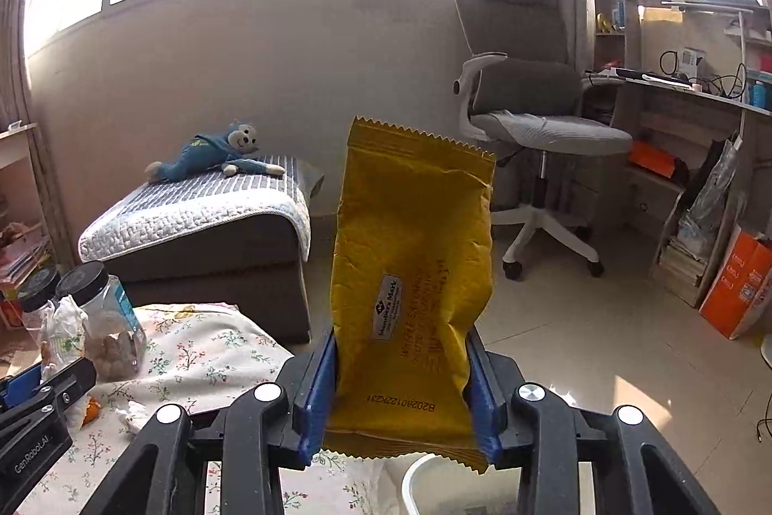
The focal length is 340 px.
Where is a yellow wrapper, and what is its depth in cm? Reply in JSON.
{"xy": [412, 284], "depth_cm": 10.9}
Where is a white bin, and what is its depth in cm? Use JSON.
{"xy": [436, 481], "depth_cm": 29.8}
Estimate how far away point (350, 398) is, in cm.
10.0
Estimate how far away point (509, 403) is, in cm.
7.5
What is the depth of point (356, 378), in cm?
10.2
